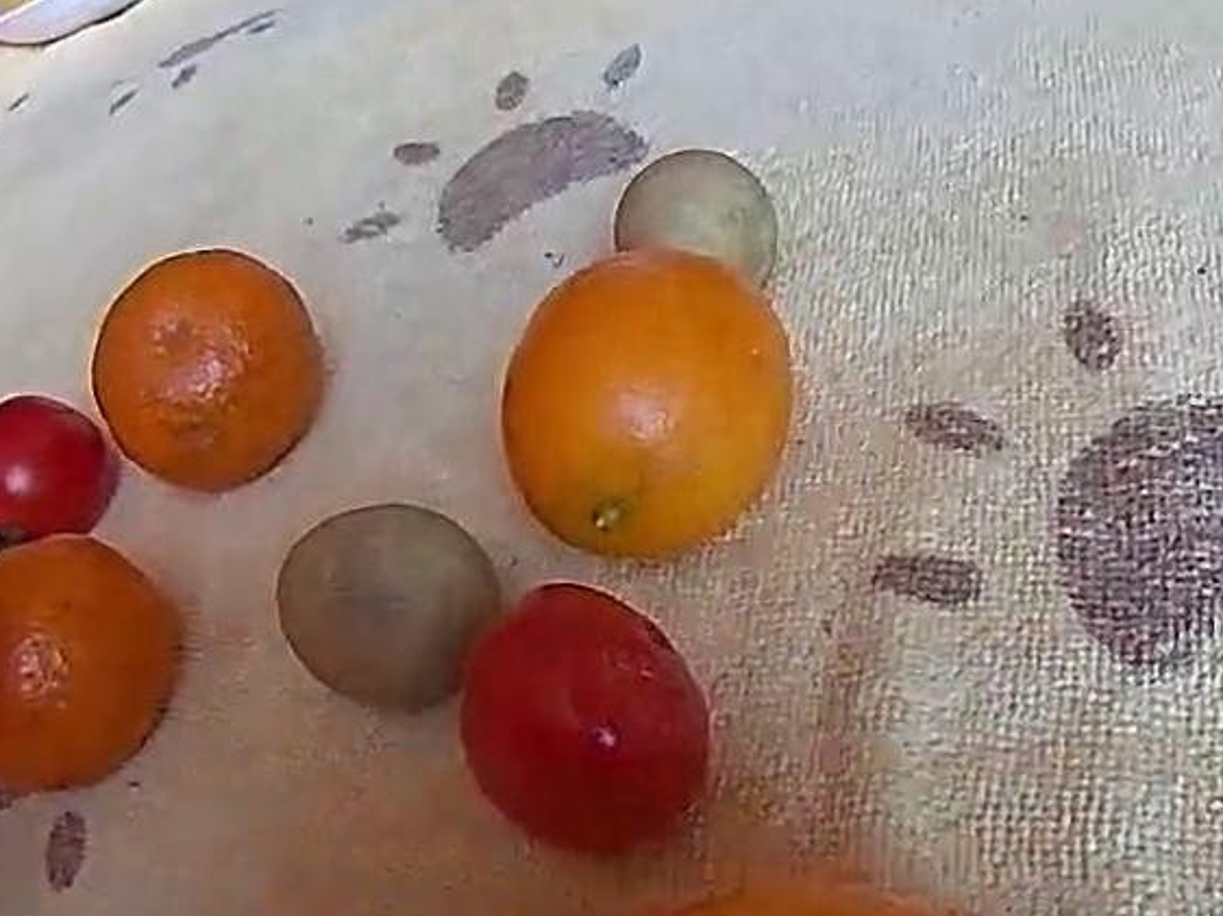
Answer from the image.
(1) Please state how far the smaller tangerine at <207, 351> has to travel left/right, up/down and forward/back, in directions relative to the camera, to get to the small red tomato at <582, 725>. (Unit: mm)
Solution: Right 71 millimetres, then down 56 millimetres, then back 60 millimetres
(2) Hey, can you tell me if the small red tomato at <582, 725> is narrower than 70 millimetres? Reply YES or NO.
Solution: YES
